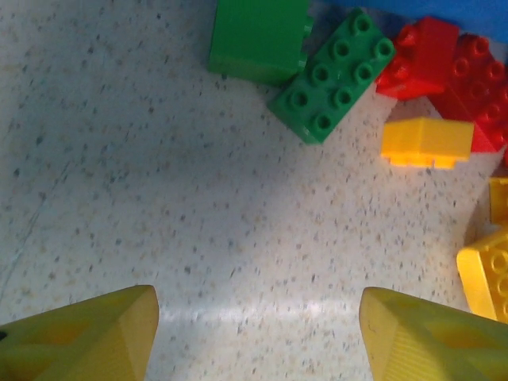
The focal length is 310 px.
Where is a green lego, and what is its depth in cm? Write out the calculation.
Location: (320, 97)
Edge pixels: (290, 128), (379, 30)
Span in pixels = √((379 − 290)² + (128 − 30)²) = 132 px
Real span ≈ 6.4 cm
Distance = focal length × real span ÷ span in pixels = 310 × 6.4 ÷ 132 = 15.0 cm
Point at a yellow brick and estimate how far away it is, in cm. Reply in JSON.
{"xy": [421, 142], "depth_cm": 15.3}
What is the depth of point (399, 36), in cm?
15.4
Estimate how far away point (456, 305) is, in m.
0.205
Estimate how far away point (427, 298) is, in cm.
20.0
